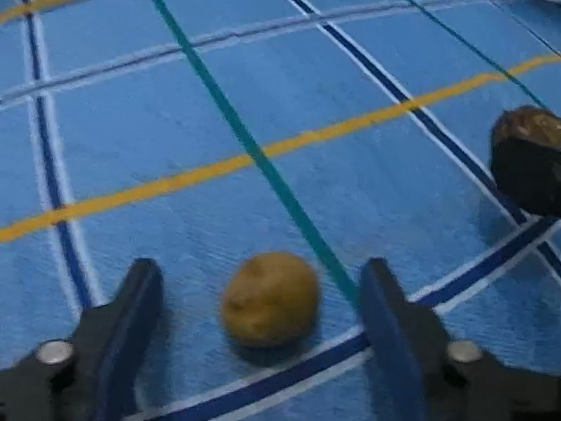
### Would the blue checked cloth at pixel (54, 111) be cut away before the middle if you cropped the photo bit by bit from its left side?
yes

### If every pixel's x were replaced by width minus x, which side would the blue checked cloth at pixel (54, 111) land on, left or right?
right

